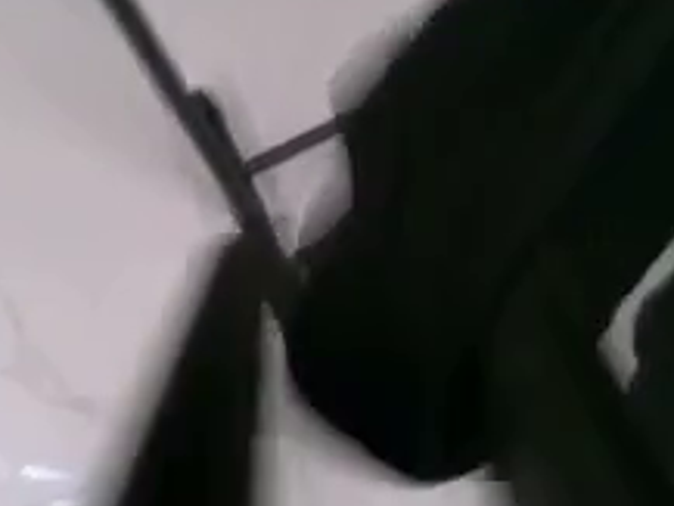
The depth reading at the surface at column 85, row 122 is 1.31 metres.
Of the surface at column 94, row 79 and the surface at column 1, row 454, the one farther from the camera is the surface at column 94, row 79.
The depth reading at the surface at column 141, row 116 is 1.29 metres.
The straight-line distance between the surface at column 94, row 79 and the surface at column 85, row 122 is 0.07 metres.
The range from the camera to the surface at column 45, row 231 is 1.25 metres.
